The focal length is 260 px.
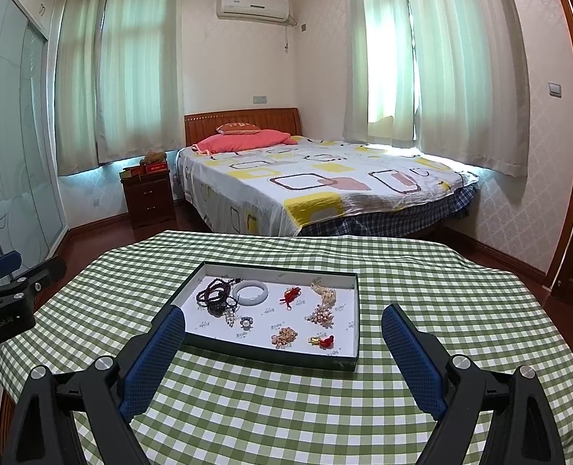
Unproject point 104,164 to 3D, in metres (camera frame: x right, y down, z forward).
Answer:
(-1.728, -0.660, 2.024)

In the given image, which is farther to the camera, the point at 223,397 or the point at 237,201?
the point at 237,201

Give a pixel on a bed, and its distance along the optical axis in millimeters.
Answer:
[326,183], 1017 millimeters

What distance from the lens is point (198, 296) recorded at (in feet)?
1.60

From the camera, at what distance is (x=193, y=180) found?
1831 mm

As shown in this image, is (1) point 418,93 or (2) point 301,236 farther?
(1) point 418,93

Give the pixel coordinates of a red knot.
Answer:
[291, 295]

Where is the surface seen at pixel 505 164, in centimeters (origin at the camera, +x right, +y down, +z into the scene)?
(134.2, -42.6, 116.6)

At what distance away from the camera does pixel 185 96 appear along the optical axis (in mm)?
2321

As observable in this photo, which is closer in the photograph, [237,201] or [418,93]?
[237,201]

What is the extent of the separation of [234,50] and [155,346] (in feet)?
10.28

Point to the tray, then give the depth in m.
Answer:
[266,352], 0.342 m

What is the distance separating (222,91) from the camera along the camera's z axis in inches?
98.76

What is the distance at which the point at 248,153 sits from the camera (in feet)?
6.65

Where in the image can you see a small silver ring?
(245, 323)

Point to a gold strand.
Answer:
(324, 290)

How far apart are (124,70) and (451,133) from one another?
9.151ft

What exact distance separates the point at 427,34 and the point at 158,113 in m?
2.44

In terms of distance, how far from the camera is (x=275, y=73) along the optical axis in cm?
272.1

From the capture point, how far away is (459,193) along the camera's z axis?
1332 millimetres

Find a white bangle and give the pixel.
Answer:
(250, 293)

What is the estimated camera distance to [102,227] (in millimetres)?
2218

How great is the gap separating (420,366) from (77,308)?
0.65m
